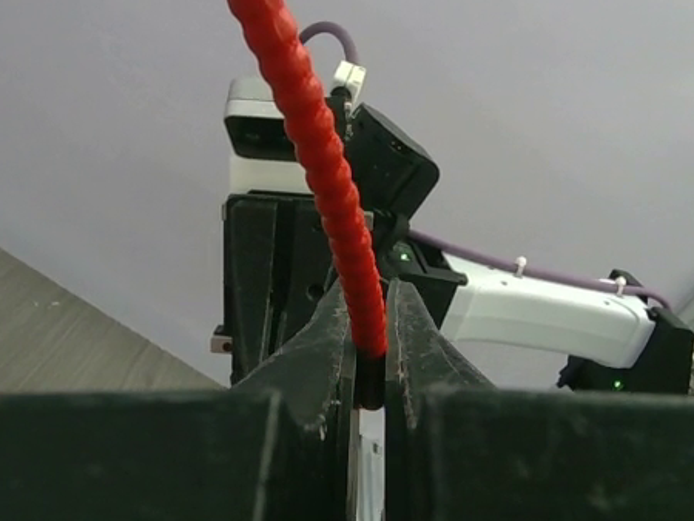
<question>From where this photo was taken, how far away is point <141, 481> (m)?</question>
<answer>0.033 metres.</answer>
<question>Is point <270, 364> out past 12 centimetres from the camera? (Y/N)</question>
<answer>N.</answer>
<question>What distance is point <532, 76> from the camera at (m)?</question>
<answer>0.729 metres.</answer>
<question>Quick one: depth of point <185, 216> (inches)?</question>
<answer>31.5 inches.</answer>
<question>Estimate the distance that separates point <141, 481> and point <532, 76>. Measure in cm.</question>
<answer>77.5 centimetres.</answer>
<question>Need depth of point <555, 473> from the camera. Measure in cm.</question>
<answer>3.2 centimetres.</answer>
